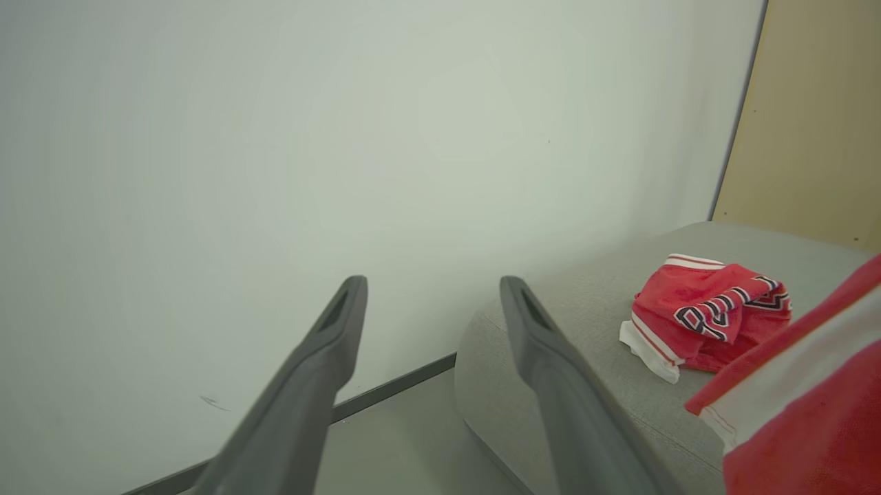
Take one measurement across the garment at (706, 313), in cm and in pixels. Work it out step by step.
Real size ~ 16.7 cm
Opposite edges: (655, 372), (746, 268)
Size in pixels = sqrt((746 - 655)**2 + (372 - 268)**2) = 138 px
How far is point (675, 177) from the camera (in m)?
1.38
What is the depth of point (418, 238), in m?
0.79
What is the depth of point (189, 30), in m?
0.46
